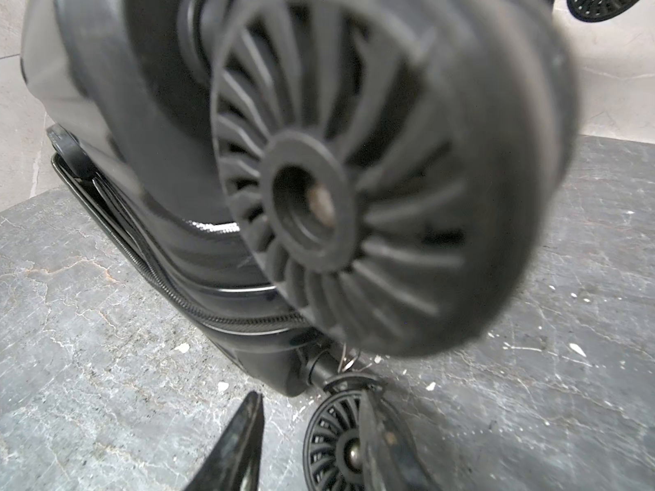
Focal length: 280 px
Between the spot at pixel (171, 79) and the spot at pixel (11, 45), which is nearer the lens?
The spot at pixel (171, 79)

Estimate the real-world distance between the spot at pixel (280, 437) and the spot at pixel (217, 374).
66 mm

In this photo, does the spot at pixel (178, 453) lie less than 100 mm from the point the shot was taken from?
No

